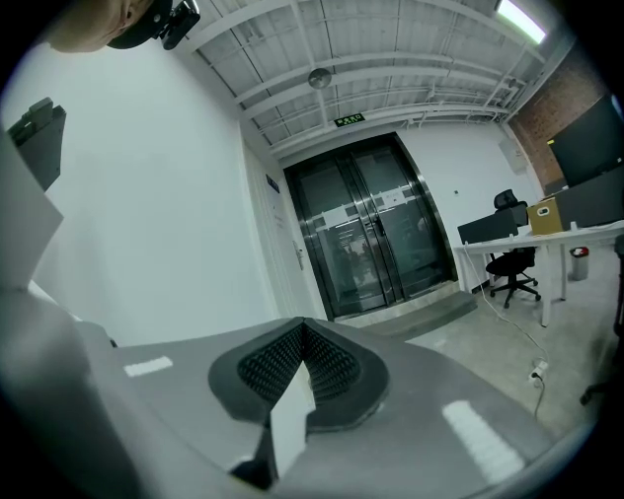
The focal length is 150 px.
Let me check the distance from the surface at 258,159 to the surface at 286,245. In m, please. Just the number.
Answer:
0.92
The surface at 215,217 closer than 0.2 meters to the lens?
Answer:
nope
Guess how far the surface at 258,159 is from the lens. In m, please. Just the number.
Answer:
1.30
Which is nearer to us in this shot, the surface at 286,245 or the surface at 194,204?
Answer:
surface at 194,204
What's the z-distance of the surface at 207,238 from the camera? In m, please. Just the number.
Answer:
0.51
